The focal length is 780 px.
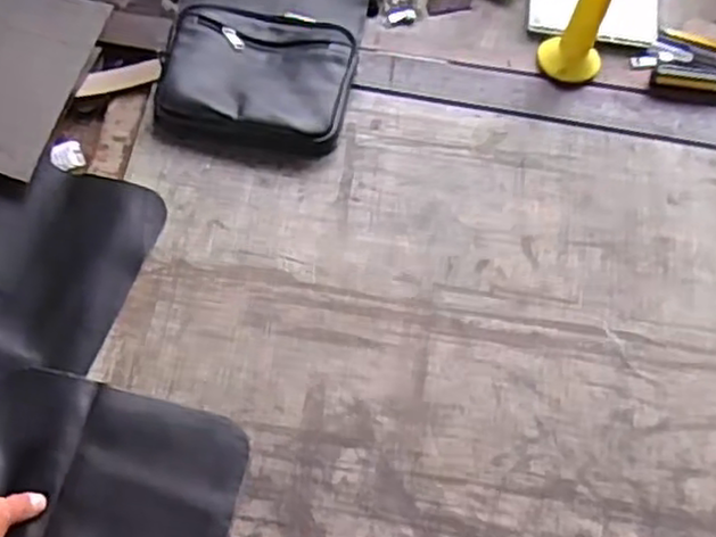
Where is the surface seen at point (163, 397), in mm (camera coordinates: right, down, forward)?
(-162, 107, 631)

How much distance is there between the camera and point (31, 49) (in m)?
0.79

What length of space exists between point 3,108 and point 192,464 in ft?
1.36

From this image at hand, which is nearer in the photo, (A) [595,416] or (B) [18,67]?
(A) [595,416]

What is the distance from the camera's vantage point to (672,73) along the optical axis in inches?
33.78

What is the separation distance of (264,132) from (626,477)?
442mm

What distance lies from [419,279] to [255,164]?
198 mm

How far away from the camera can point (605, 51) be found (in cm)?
87.6

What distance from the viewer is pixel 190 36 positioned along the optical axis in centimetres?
79.1

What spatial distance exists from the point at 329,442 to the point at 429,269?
184mm

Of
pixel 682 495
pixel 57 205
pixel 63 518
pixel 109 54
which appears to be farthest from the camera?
pixel 109 54

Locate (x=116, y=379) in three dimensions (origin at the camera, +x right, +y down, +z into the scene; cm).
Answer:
(-20.3, 9.3, 63.7)

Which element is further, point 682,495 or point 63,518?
point 682,495

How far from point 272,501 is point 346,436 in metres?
0.08

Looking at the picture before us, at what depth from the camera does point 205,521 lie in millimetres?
575

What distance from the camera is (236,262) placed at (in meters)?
0.71

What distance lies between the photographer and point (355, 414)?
2.141 feet

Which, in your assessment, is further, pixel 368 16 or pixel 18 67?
pixel 368 16

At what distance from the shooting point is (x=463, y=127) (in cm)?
80.2

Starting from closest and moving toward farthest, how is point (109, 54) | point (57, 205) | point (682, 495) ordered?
point (682, 495)
point (57, 205)
point (109, 54)

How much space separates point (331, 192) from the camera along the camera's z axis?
2.469 ft

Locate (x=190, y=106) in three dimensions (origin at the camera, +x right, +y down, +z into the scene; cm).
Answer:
(-16.2, -15.6, 75.1)

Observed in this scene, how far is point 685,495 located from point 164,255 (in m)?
0.48
